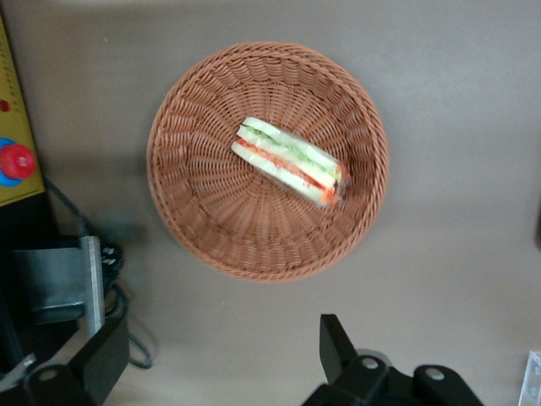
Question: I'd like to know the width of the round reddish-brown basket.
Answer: 29.0 centimetres

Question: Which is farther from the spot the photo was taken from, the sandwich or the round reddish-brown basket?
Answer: the round reddish-brown basket

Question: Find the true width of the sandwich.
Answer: 5.1 centimetres

